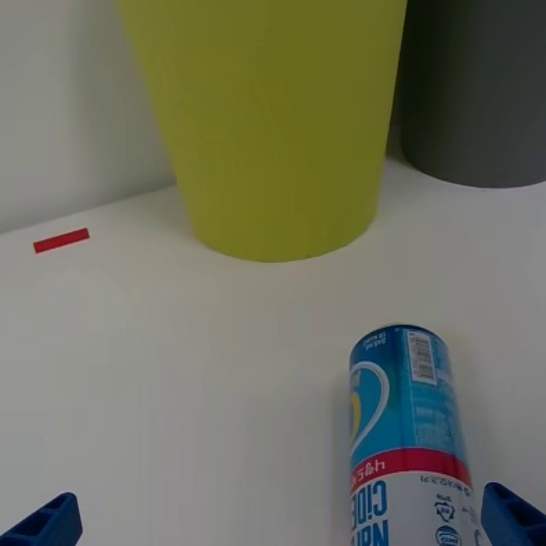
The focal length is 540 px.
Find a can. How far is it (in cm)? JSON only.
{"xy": [415, 532], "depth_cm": 20.1}
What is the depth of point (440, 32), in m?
0.389
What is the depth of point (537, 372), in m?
0.311
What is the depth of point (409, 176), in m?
0.482
